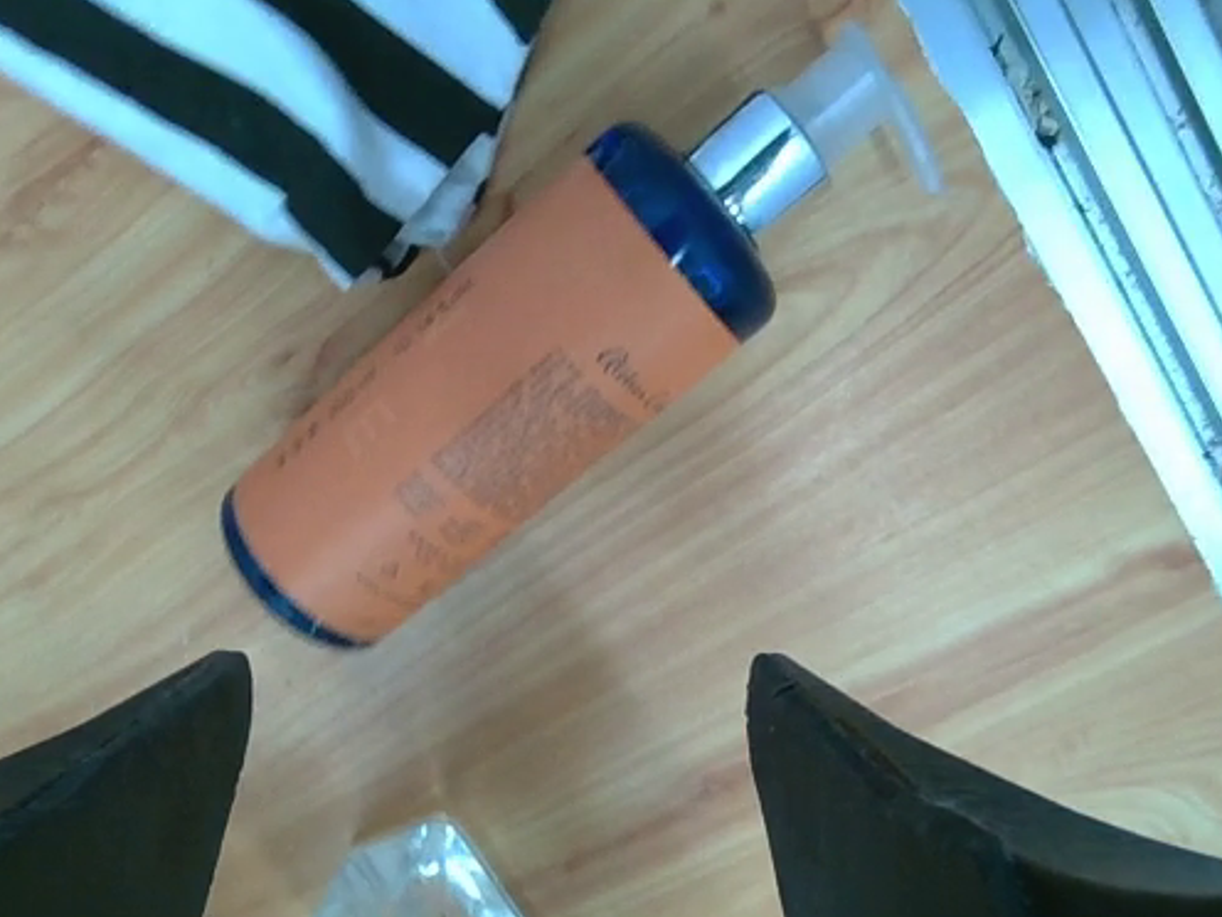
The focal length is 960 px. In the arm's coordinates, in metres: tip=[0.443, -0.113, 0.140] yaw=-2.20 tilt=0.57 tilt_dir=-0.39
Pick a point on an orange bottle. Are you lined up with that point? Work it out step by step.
Orange bottle: at (496, 400)
Spot straight below the gripper: (578, 485)
Offset right in the picture: about -0.013 m
Offset up in the picture: about 0.033 m
Picture right, in the arm's axes = (cos(yaw), sin(yaw)) = (cos(-2.20), sin(-2.20)) = (-0.589, -0.808)
Picture up, in the arm's axes = (-sin(yaw), cos(yaw)) = (0.808, -0.589)
Move = offset right * picture right + offset up * picture up = -0.013 * (-0.589, -0.808) + 0.033 * (0.808, -0.589) = (0.034, -0.009) m
Goal = tip + move = (0.443, -0.113) + (0.034, -0.009) = (0.477, -0.122) m
Distance to move = sqrt(0.034^2 + (-0.009)^2) = 0.035 m
Lined up (within 0.02 m)? 0.035 >= 0.02, so no
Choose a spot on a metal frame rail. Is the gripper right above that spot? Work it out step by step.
Metal frame rail: at (1137, 264)
Spot straight below the gripper: (578, 485)
Offset right in the picture: about 0.146 m
Offset up in the picture: about 0.062 m
Picture right, in the arm's axes = (cos(yaw), sin(yaw)) = (cos(-2.20), sin(-2.20)) = (-0.589, -0.808)
Picture up, in the arm's axes = (-sin(yaw), cos(yaw)) = (0.808, -0.589)
Move = offset right * picture right + offset up * picture up = 0.146 * (-0.589, -0.808) + 0.062 * (0.808, -0.589) = (-0.036, -0.154) m
Goal = tip + move = (0.443, -0.113) + (-0.036, -0.154) = (0.407, -0.267) m
Distance to move = sqrt((-0.036)^2 + (-0.154)^2) = 0.158 m
Lined up (within 0.02 m)? 0.158 >= 0.02, so no
